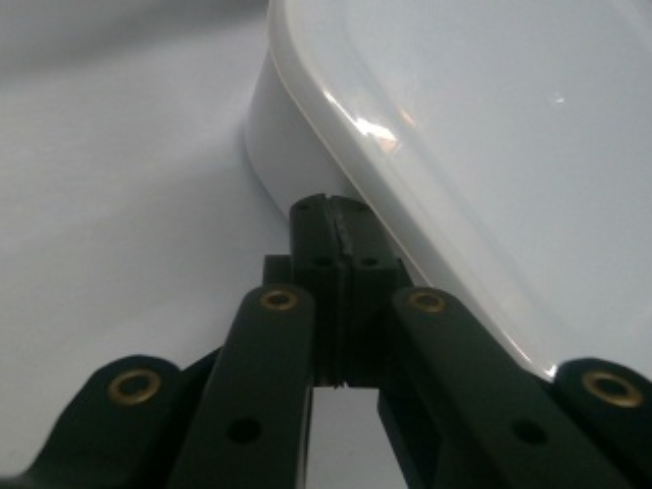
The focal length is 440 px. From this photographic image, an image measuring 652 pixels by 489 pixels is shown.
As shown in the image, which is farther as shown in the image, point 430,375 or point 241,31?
point 241,31

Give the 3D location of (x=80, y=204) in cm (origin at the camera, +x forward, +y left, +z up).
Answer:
(12.4, 7.1, 1.2)

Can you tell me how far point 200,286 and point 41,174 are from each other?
5.6 cm

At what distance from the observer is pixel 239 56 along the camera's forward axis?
0.505ft

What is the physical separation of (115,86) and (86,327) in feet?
0.247

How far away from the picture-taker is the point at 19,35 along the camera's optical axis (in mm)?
129

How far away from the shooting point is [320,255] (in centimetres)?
8.9

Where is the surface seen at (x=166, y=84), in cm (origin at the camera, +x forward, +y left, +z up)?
(14.2, 5.3, 5.3)

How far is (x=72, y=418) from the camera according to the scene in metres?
0.053

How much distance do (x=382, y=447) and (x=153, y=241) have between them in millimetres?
93

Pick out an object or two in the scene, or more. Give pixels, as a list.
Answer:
- container (518,153)

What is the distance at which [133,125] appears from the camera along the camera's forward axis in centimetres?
13.5

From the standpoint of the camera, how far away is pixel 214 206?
0.450 ft

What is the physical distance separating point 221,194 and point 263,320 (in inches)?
2.99

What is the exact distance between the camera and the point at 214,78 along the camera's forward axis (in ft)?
0.486

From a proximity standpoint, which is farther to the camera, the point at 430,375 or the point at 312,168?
the point at 312,168

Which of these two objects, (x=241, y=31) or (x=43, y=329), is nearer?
(x=43, y=329)

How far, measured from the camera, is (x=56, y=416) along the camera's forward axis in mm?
109
